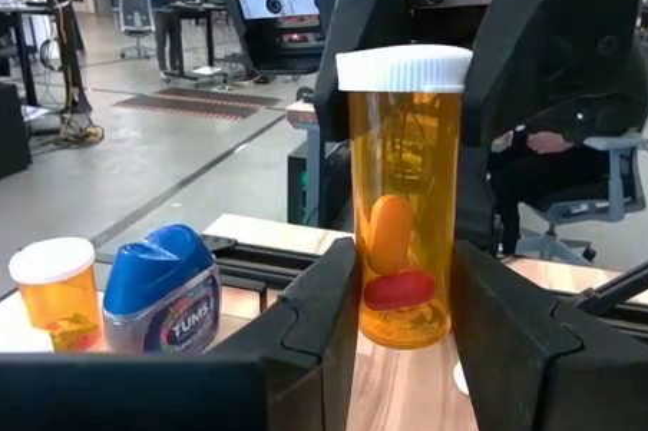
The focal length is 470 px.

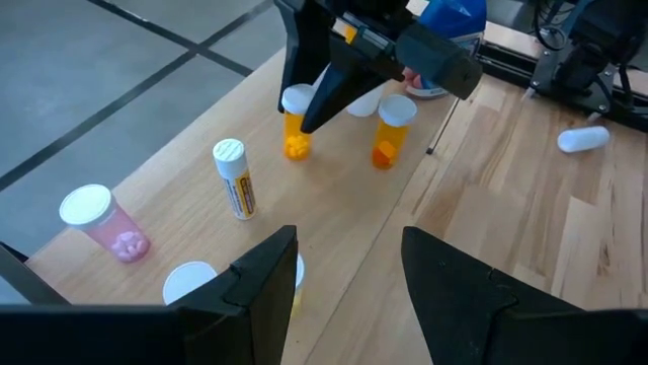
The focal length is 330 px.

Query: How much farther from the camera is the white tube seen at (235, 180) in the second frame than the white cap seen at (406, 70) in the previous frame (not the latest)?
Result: 4.6 inches
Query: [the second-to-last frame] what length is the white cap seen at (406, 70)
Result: 1.0 inches
